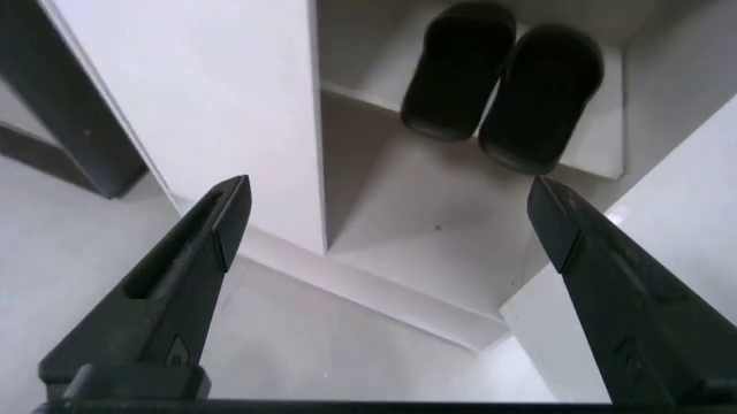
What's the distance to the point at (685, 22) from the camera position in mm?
317 mm.
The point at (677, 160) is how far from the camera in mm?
221 mm.
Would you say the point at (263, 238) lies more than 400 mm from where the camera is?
Yep.
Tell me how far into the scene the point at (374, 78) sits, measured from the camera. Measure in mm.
367 mm.
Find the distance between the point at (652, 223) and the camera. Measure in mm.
251 mm.
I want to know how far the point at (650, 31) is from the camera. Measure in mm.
374 mm.
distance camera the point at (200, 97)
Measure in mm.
333 mm.
